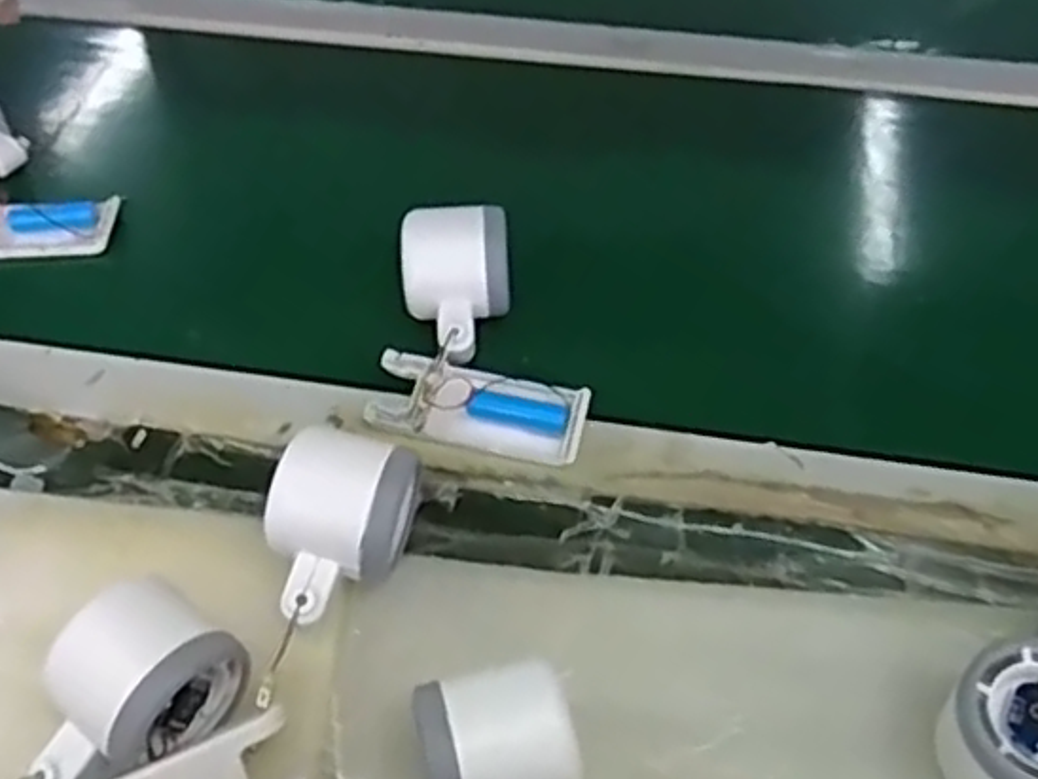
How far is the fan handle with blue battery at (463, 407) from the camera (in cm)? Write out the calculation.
Endpoints: (364, 407), (576, 457)
True span ~ 10.7 cm
Span in pixels = sqrt((576 - 364)**2 + (457 - 407)**2) = 218 px
Focal length ~ 1050 px
Distance = focal length * true span / span in pixels = 1050 * 10.7 / 218 = 51.5 cm
